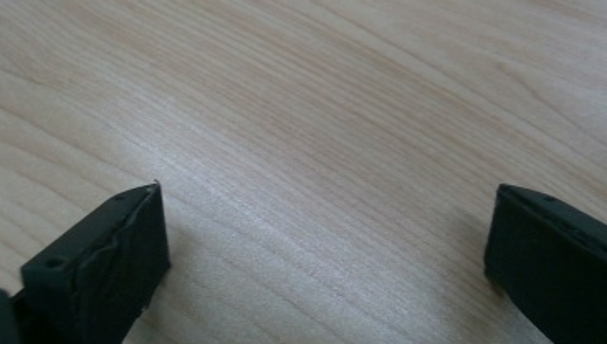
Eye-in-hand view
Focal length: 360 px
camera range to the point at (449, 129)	0.119 metres.
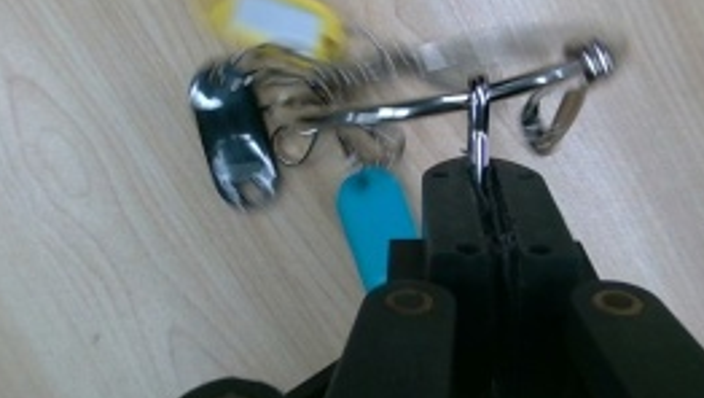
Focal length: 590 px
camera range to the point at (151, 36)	0.192 metres.
